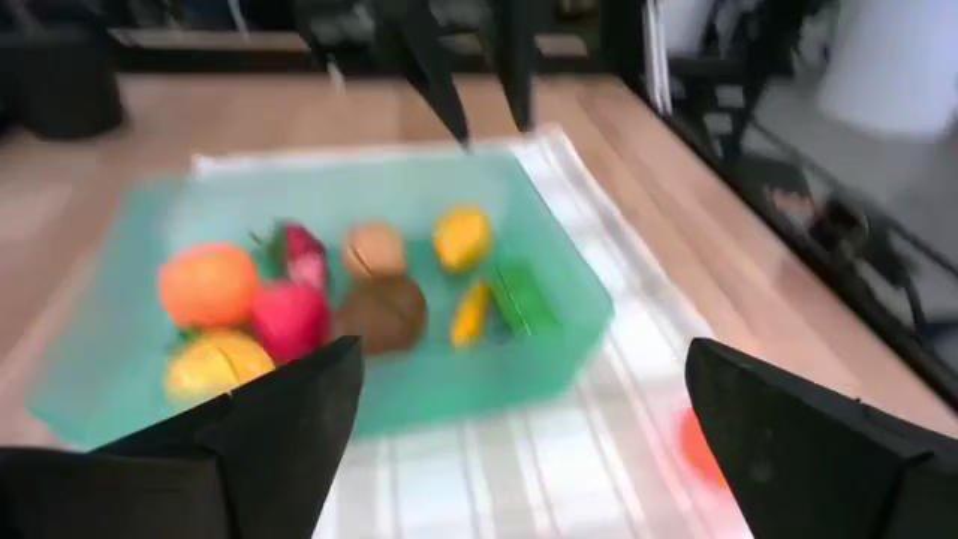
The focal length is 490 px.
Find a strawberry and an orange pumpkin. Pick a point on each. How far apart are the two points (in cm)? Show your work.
Strawberry: pixel (291, 319), depth ≈ 26.6 cm
Orange pumpkin: pixel (207, 276), depth ≈ 27.3 cm
Offset across the image ≈ 5.6 cm
Depth offset = 27.3 - 26.6 = 0.7 cm
Distance = √(offset across the image² + depth offset²) = √(5.6² + 0.7²) = 5.6 cm
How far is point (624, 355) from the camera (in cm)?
31.0
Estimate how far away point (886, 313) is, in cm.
35.4
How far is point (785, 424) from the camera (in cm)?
7.5
